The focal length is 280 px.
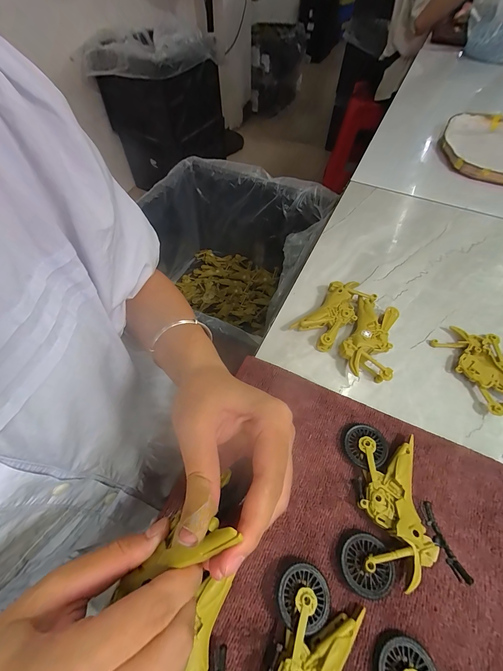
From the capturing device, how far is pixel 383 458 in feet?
0.791

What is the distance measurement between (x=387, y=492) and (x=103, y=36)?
1.865m

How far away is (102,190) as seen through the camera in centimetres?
19.2

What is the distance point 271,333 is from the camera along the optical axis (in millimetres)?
330

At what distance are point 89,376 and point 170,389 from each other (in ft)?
0.721

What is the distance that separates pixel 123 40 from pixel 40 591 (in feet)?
5.935

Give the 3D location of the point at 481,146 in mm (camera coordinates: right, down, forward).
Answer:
(460, -378, 565)

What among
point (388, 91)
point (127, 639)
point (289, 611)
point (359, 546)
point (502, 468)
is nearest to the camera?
point (127, 639)

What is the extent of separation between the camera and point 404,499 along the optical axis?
217 millimetres

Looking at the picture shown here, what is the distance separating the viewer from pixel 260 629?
0.634 ft

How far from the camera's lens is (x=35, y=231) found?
0.165m

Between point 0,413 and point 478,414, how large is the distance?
1.263ft

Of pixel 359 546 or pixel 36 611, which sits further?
pixel 359 546

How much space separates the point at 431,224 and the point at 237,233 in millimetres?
510

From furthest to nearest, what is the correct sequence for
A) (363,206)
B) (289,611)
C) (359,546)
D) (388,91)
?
(388,91) > (363,206) > (359,546) > (289,611)

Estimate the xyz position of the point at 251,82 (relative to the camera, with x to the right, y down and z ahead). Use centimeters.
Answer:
(0.1, -199.0, 222.5)

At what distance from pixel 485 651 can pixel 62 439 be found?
32.0 centimetres

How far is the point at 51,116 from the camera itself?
163 millimetres

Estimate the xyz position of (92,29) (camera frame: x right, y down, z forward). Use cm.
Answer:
(-67.0, -129.1, 119.3)

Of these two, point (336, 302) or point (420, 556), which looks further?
point (336, 302)

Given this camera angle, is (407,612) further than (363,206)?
No

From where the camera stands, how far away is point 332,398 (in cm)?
27.8

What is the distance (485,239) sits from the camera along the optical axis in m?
0.406
